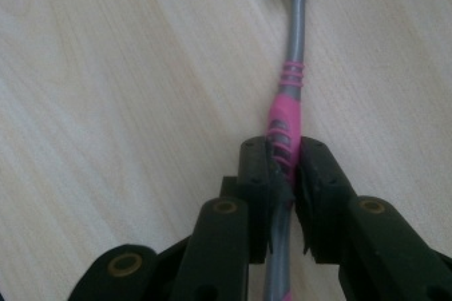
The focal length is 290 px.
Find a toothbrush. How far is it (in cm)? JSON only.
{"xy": [284, 119], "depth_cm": 9.1}
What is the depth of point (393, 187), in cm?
11.8
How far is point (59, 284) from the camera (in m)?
0.12
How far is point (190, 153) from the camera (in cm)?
11.8
